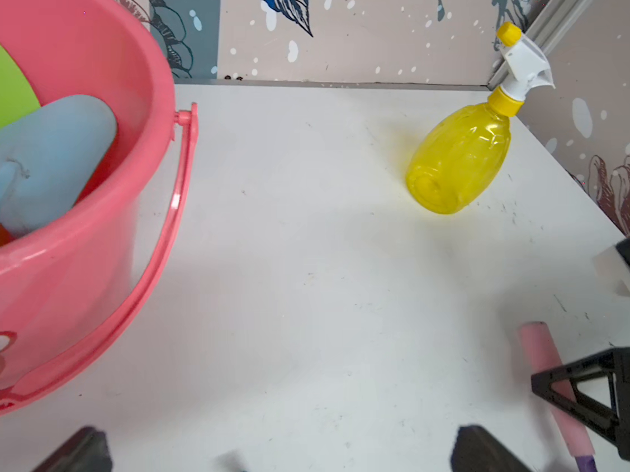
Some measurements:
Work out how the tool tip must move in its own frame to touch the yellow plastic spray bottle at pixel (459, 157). 191 mm right, 32 mm down and 332 mm forward
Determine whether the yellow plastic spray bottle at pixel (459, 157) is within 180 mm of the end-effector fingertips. No
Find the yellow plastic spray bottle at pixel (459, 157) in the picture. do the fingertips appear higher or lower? Lower
